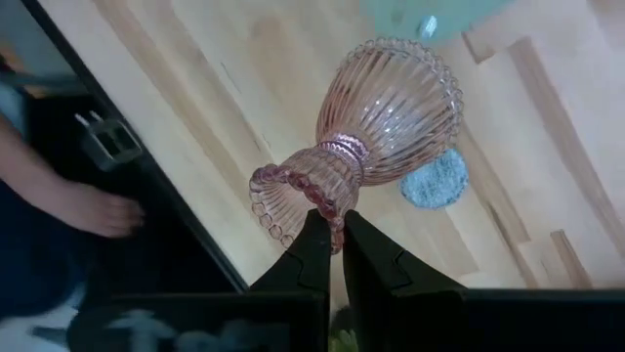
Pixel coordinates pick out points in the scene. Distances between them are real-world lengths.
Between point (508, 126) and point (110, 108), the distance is 44 cm.
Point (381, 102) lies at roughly 13 cm from the camera.
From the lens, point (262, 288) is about 6 cm away.
